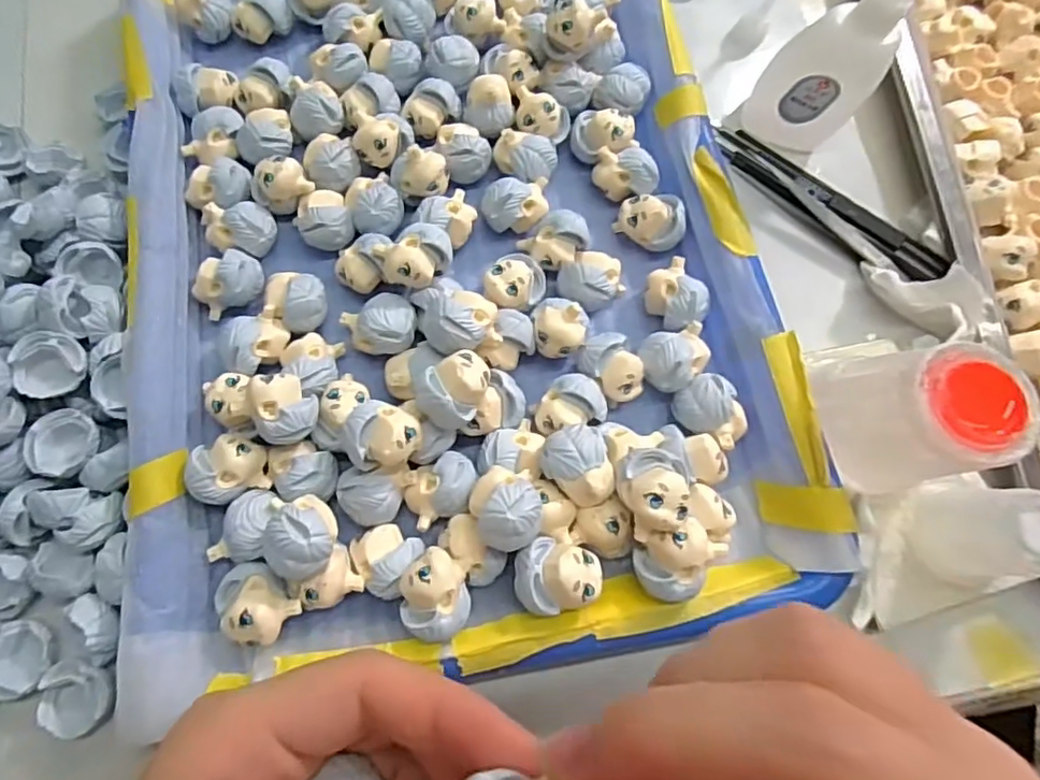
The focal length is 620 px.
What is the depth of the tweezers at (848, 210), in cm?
28.8
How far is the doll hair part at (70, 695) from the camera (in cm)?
21.2
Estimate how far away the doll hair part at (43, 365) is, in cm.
22.7
